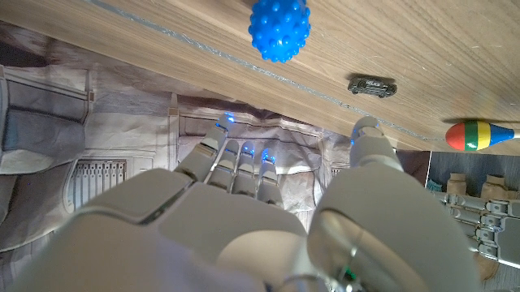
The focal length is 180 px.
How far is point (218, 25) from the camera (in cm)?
25.9
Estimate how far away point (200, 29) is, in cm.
27.8
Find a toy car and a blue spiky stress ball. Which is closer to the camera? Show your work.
Toy car: at (369, 85), depth ≈ 30.0 cm
Blue spiky stress ball: at (280, 27), depth ≈ 16.6 cm
Compare the depths: 16.6 < 30.0
Closer: blue spiky stress ball
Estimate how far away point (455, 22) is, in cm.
17.7
